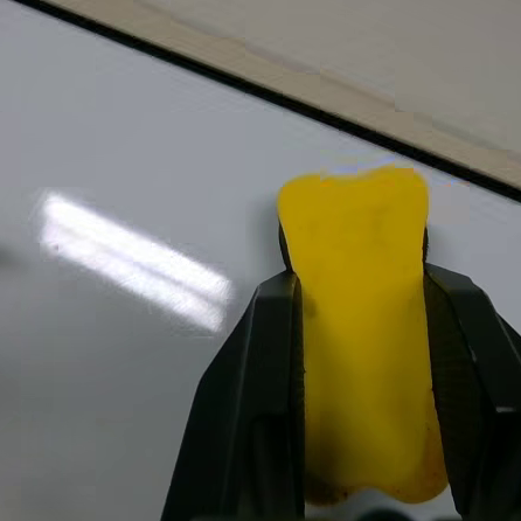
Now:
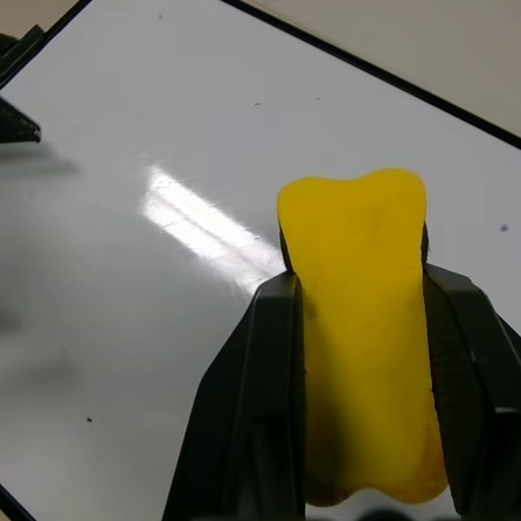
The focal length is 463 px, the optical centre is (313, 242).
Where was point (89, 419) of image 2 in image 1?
out of view
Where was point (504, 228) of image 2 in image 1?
hidden
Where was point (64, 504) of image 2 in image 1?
out of view
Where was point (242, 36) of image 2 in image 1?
out of view
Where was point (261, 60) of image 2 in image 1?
[8, 99]
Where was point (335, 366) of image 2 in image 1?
moved
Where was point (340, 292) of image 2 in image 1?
moved
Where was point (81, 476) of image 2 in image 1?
out of view
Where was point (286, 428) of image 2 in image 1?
on the gripper
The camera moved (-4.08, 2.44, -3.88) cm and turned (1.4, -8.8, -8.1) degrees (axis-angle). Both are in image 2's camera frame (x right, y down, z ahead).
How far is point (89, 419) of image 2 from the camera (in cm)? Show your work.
Match in image 1: out of view, so can't triangulate
Depth ≈ 14.2 cm
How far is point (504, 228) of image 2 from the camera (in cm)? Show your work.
Match in image 1: hidden, so can't triangulate
Depth ≈ 15.5 cm
